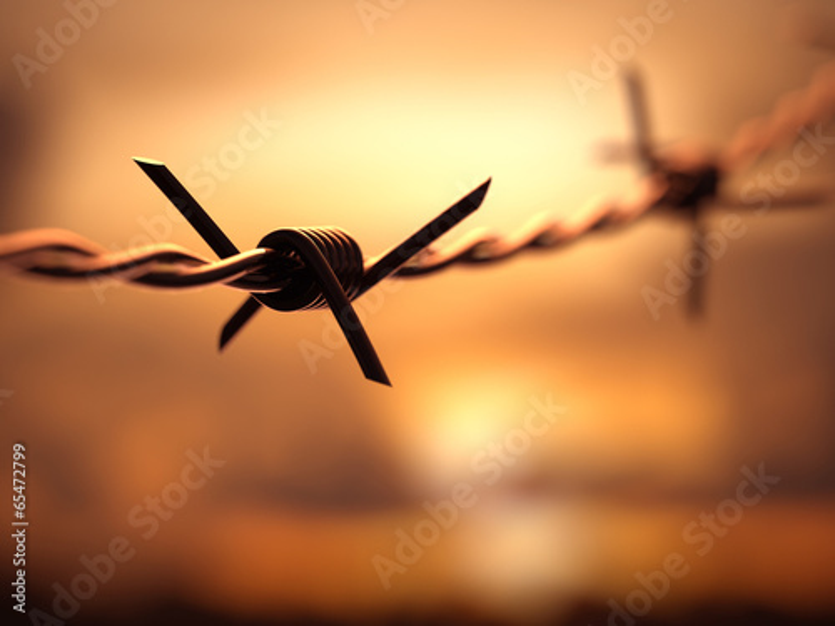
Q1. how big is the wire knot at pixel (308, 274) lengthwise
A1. 14 mm.

